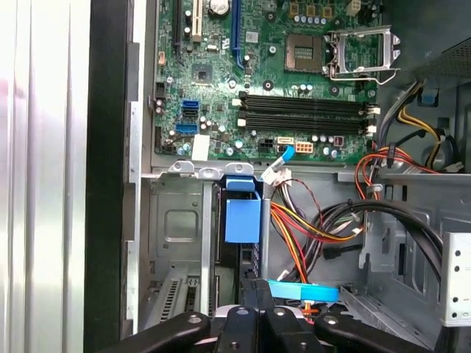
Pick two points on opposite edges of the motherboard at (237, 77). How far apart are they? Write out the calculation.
True span ≈ 24.1 cm
Edges: (155, 75), (375, 82)
Apparent span = √((375 − 155)² + (82 − 75)²) = 220 px
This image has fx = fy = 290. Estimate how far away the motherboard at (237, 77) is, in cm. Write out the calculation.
Depth = focal length × true span / apparent span = 290 × 24.1 / 220 = 31.8 cm
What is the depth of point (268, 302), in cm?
12.7
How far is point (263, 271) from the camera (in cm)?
18.7
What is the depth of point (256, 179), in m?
0.178
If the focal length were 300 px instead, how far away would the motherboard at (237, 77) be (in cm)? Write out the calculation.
Depth = focal length × true span / apparent span = 300 × 24.1 / 220 = 32.9 cm
